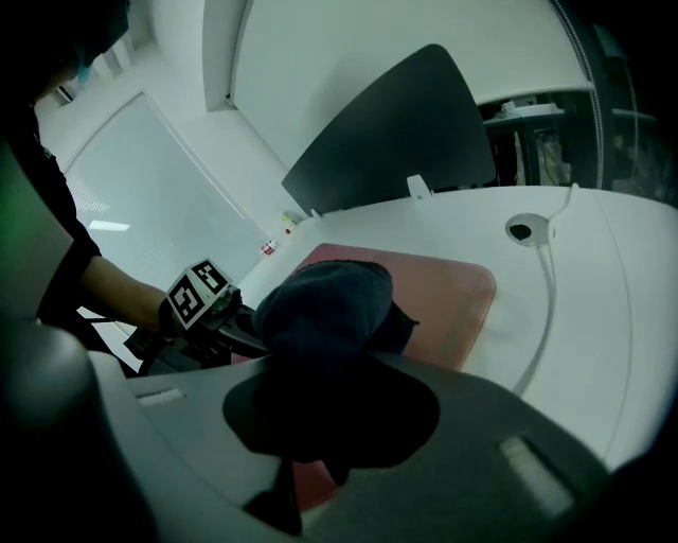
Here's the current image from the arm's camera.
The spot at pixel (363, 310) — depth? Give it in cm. approx. 8.8 cm
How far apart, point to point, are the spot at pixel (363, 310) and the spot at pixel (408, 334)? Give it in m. approx. 0.055 m
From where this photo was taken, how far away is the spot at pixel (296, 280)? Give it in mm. approx. 95 mm
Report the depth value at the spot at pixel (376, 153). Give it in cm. approx. 30.2 cm
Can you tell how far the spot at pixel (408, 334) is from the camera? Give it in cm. approx. 11.3 cm
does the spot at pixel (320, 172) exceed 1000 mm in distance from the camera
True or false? false
